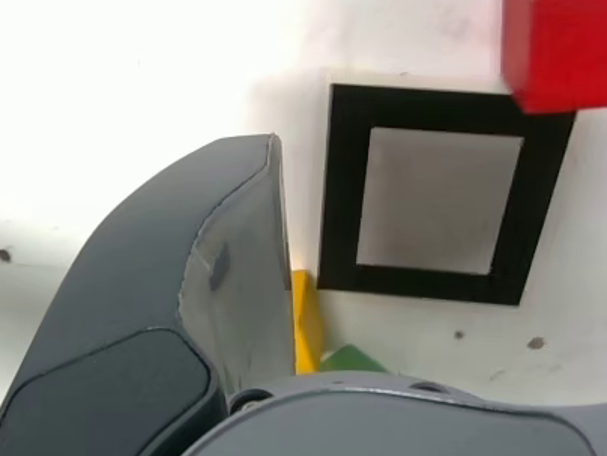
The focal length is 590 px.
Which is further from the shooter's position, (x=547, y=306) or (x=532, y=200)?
(x=547, y=306)

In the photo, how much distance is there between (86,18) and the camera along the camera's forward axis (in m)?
0.23

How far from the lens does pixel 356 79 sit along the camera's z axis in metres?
0.23

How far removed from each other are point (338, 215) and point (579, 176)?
10.2 centimetres

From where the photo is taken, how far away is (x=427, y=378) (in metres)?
0.32

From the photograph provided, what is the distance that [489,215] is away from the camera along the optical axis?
0.26 metres

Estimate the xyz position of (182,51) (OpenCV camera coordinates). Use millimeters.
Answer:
(-49, -71, 231)

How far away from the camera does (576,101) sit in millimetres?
190

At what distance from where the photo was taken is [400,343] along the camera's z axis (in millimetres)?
310

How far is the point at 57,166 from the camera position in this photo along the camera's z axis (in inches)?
10.45

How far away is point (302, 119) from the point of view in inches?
9.60

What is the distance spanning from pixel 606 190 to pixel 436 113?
8.1 centimetres

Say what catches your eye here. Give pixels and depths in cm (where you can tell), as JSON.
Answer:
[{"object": "red cube", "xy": [591, 32], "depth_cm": 17.9}, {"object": "yellow cube", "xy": [304, 321]}]

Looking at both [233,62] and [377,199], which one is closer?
[233,62]

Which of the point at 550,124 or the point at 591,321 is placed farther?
the point at 591,321

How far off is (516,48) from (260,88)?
9.8 centimetres

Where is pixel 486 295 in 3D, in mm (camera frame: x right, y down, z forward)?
(87, 32, 288)

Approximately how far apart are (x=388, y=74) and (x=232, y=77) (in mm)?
63
